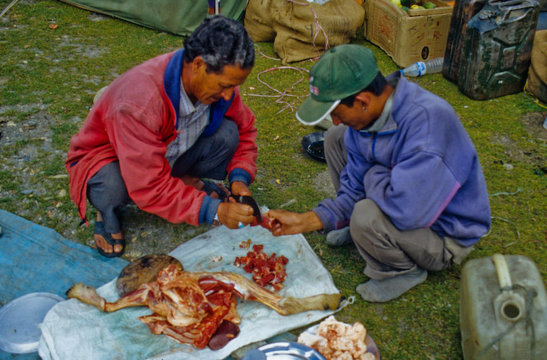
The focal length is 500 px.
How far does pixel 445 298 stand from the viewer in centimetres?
317

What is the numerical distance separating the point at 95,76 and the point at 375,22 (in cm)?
366

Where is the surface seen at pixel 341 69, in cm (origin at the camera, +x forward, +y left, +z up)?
(258, -35, 57)

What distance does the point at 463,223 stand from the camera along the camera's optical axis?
290cm

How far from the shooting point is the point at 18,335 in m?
2.93

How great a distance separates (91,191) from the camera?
136 inches

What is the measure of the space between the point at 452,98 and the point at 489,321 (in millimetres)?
3740

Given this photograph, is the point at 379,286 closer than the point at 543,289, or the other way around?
the point at 543,289

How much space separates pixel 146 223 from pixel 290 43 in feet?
11.6

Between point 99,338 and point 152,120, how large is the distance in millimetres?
1281

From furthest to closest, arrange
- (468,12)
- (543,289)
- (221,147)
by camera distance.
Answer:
(468,12) → (221,147) → (543,289)

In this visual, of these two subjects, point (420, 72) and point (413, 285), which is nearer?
point (413, 285)

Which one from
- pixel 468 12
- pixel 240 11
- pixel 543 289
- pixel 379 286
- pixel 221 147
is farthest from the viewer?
pixel 240 11

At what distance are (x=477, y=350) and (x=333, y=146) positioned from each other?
1.62 m

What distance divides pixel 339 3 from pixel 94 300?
5.10 meters

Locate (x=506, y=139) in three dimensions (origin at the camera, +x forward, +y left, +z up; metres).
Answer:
(4.83, -2.28, 0.40)

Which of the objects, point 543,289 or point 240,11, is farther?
point 240,11

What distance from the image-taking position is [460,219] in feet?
9.50

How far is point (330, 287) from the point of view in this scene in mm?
3240

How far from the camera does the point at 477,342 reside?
2394 millimetres

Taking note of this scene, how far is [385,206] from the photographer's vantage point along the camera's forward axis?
111 inches

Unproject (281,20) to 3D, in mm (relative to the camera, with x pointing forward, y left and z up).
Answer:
(6463, -99, 2069)

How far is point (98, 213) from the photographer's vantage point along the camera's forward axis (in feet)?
12.5
